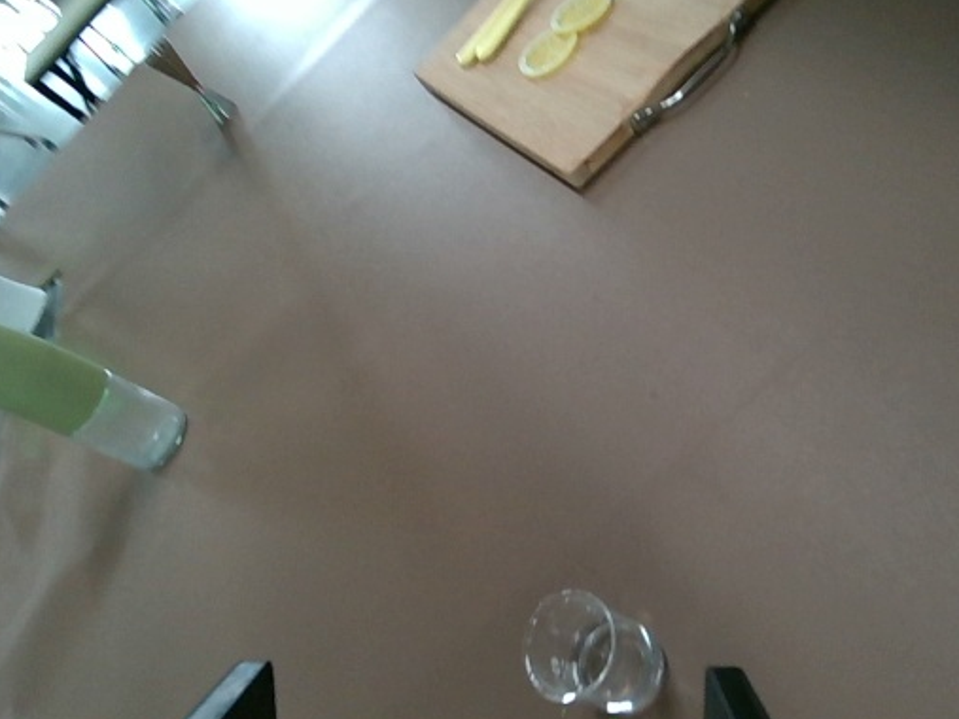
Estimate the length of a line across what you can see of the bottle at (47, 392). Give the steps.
Actual size: about 6.9 cm
Edge pixels: (35, 423), (66, 350)
Size in pixels = sqrt((66 - 35)^2 + (423 - 350)^2) = 79 px
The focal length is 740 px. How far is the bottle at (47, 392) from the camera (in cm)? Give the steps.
Distance from the camera = focal length * actual size / size in pixels = 740 * 6.9 / 79 = 64.6 cm
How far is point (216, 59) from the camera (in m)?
1.251
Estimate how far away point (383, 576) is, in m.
0.489
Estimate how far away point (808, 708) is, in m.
0.317
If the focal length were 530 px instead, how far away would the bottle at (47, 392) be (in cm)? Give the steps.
Distance from the camera = focal length * actual size / size in pixels = 530 * 6.9 / 79 = 46.3 cm
